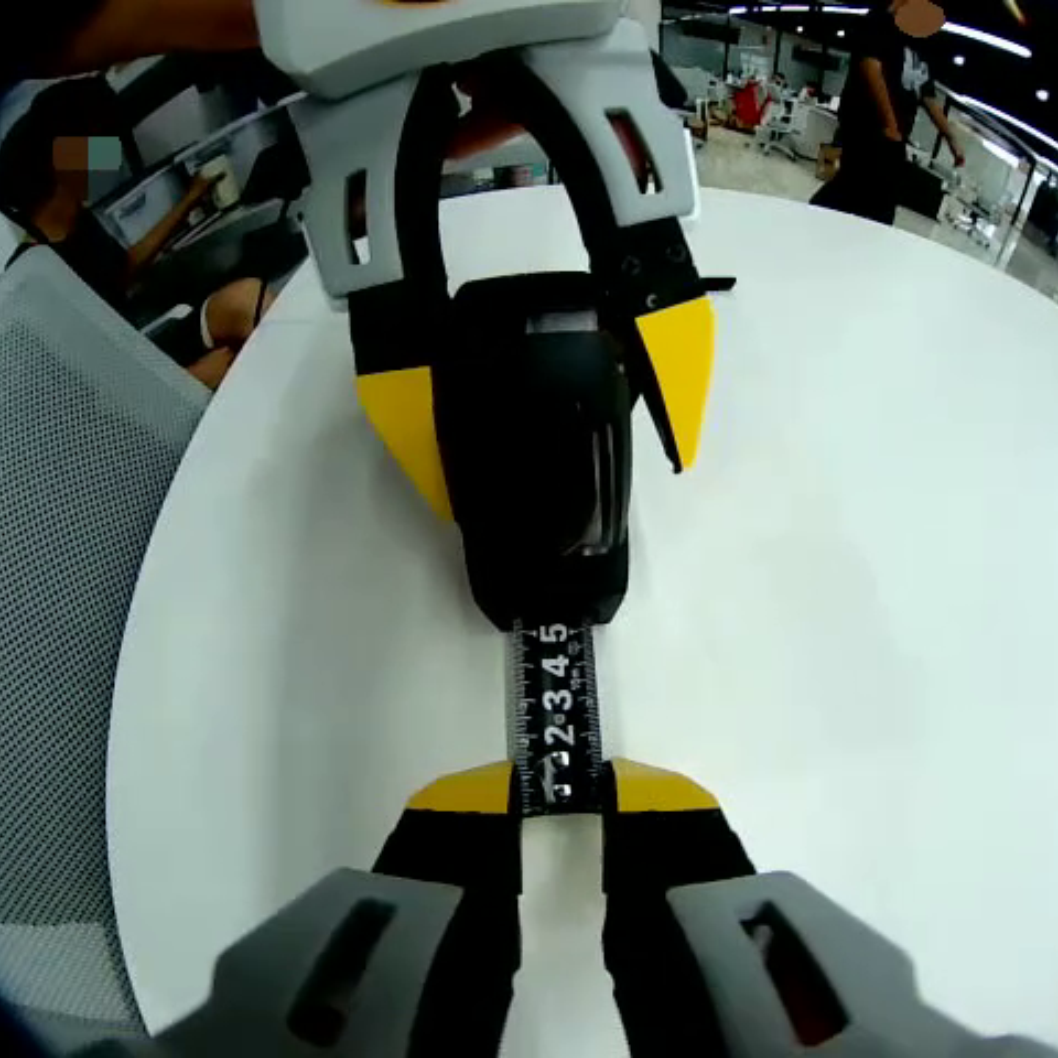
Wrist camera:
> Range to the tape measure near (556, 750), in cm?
Approximately 11.5 centimeters.
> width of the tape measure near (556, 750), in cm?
Approximately 2.3 centimeters.
